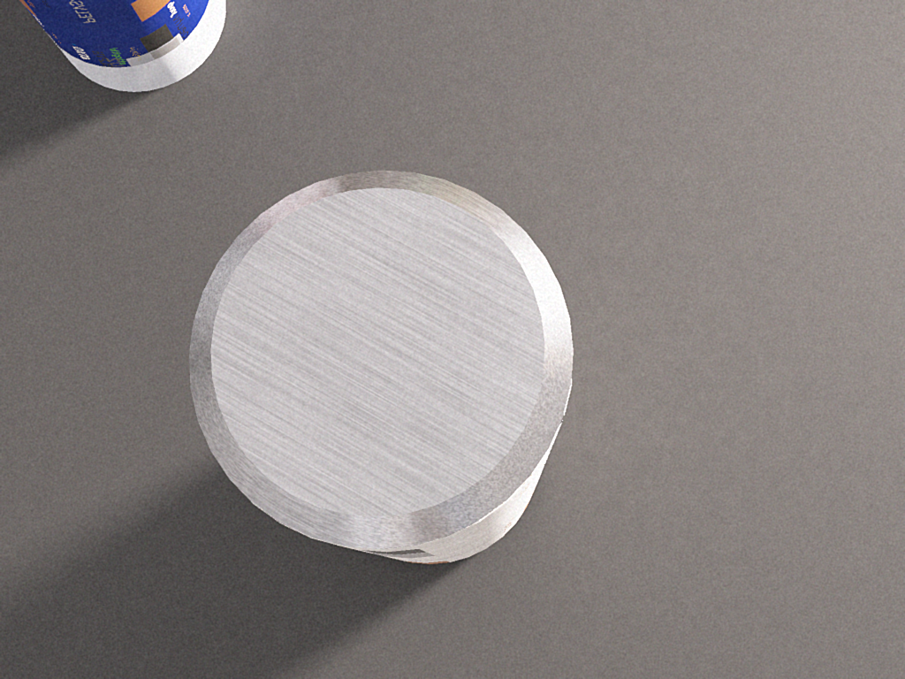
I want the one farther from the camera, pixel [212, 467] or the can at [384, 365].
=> pixel [212, 467]
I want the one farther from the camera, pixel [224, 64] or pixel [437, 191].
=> pixel [224, 64]
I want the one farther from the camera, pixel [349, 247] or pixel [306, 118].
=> pixel [306, 118]
